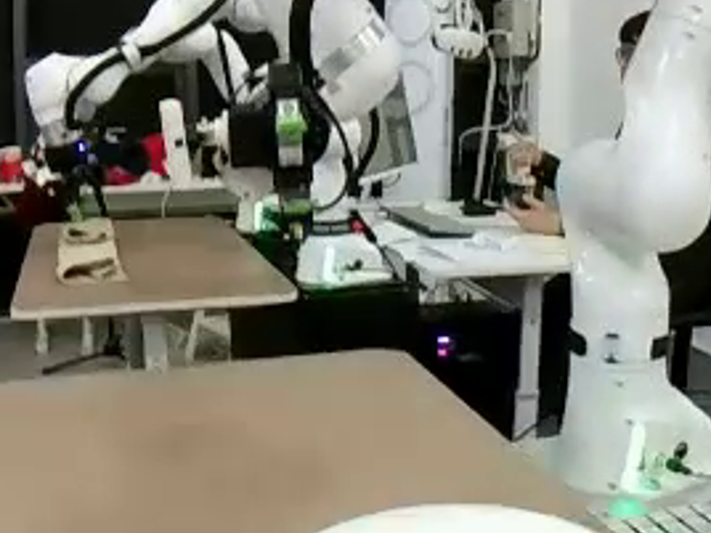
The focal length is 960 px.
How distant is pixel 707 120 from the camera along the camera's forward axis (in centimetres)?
95.2

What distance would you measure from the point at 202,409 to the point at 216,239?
170.3 centimetres

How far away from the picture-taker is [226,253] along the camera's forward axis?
94.97 inches

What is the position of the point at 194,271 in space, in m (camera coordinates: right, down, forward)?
(-0.374, 0.010, 2.218)

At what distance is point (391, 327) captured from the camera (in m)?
2.192

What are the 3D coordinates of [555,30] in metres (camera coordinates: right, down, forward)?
(1.030, -1.247, 4.862)

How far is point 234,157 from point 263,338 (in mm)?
1401

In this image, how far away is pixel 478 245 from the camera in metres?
2.424

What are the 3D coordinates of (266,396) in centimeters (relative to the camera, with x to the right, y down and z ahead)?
(-9.5, 13.7, 100.9)

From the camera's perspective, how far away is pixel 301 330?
2.123m

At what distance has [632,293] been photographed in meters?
1.004

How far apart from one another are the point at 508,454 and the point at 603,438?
9.53 inches

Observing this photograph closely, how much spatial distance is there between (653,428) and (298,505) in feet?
1.542

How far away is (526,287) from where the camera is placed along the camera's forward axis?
7.603 feet

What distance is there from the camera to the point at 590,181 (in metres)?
0.992

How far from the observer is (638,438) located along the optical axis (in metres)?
1.014
